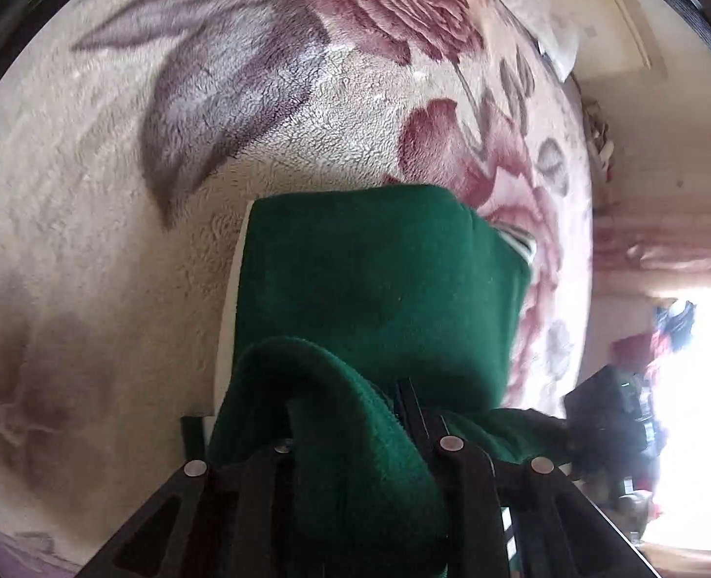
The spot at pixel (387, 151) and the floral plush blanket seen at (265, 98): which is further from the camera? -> The spot at pixel (387, 151), I'd say.
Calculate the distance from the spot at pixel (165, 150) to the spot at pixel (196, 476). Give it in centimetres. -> Estimated: 16.4 centimetres.
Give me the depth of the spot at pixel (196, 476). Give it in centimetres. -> 6.2 centimetres.
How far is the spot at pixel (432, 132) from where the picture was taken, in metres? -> It's about 0.266 metres away.
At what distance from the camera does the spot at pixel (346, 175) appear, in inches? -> Depth: 8.2 inches.
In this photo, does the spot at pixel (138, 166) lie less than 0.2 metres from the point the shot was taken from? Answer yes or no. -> yes
